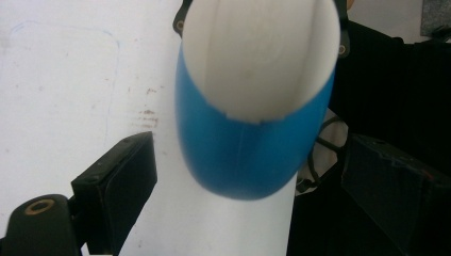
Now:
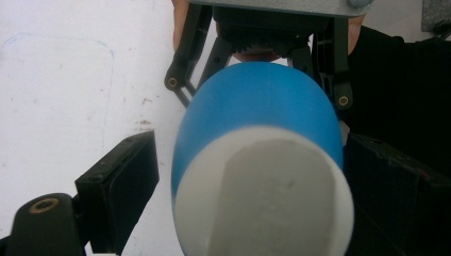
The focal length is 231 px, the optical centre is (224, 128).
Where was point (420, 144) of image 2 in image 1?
[417, 141]
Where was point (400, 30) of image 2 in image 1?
[400, 33]
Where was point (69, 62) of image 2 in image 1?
[75, 51]
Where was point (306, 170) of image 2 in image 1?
moved
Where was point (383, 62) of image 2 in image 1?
[383, 61]
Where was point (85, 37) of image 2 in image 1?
[92, 27]
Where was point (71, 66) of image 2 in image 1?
[77, 55]
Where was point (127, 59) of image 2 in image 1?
[132, 49]
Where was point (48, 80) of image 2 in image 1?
[54, 68]
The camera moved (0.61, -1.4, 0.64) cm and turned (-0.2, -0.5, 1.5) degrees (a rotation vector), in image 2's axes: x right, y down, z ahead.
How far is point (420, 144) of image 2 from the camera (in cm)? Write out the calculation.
In image 1: (417, 141)
Lens distortion: small
Corrected for the turn = (417, 141) rotated by (0.2, 0.5, -1.5) degrees = (421, 135)
Disparity in y = 135 − 144 = -9 px, too small to triangulate
Depth ≈ 38.2 cm
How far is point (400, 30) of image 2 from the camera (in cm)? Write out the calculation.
In image 1: (400, 33)
Lens distortion: small
Corrected for the turn = (400, 33) rotated by (0.2, 0.5, -1.5) degrees = (401, 27)
Disparity in y = 27 − 30 = -3 px, too small to triangulate
Depth ≈ 104.6 cm
